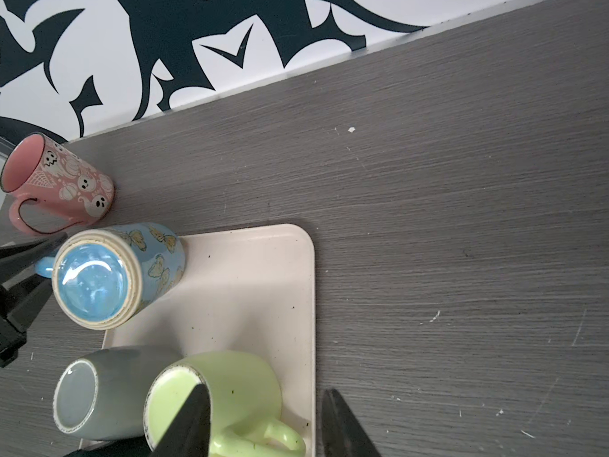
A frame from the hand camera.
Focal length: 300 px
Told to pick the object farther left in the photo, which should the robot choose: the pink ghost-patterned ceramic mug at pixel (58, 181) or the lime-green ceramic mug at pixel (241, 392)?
the pink ghost-patterned ceramic mug

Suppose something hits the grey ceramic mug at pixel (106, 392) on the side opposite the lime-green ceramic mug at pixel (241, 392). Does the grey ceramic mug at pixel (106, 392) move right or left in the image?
right

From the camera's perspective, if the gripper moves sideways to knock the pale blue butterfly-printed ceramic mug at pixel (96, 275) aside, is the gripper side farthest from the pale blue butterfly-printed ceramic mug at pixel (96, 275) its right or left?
right

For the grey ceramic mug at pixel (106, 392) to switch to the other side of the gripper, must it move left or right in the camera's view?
right

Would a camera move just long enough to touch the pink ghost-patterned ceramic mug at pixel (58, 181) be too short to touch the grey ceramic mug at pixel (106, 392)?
no

